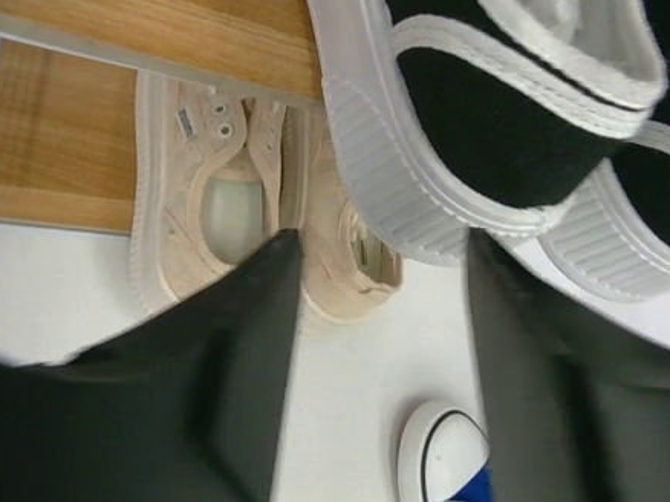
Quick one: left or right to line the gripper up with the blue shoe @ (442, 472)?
Right.
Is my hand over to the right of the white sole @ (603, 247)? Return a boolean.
False
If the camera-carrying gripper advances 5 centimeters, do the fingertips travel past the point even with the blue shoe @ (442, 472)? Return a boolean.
True
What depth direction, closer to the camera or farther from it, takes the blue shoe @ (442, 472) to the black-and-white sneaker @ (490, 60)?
Closer.
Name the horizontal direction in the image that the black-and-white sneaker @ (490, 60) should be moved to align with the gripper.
Left.
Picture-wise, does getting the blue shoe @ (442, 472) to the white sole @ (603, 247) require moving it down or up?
Up.
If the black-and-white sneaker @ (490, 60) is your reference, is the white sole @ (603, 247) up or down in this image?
Down.
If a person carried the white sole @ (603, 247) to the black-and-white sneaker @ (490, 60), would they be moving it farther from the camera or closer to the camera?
Closer.
